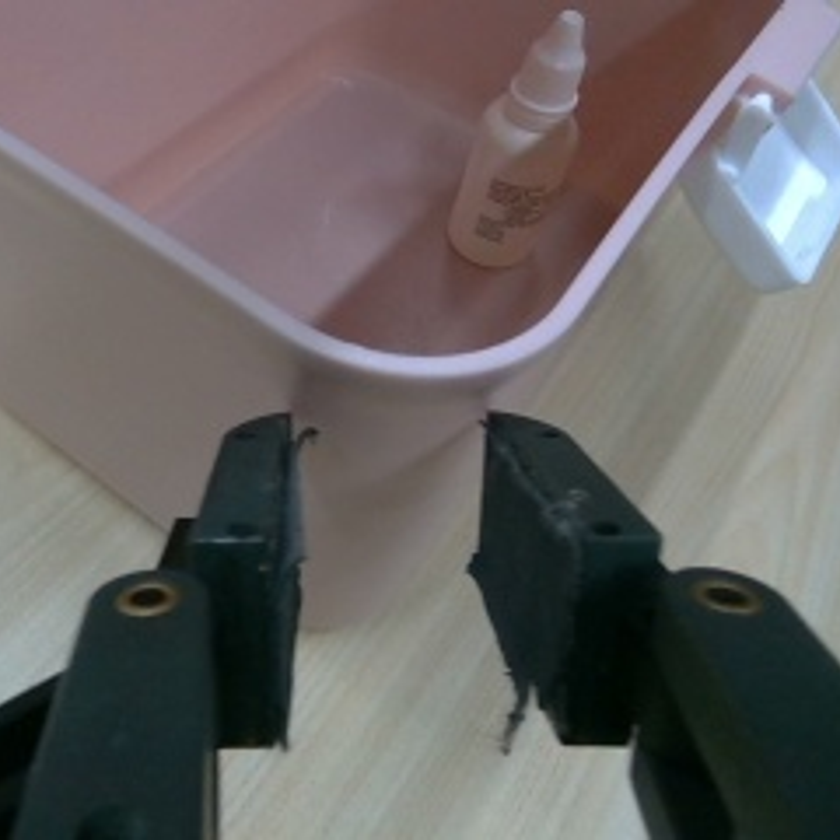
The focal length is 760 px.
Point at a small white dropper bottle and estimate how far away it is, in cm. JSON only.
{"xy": [516, 148], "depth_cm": 22.7}
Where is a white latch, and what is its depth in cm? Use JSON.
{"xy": [782, 166], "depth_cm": 14.1}
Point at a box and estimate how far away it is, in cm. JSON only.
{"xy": [22, 295], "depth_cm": 13.3}
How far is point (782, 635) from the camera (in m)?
0.062
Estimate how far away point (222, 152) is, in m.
0.281
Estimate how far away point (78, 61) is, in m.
0.219
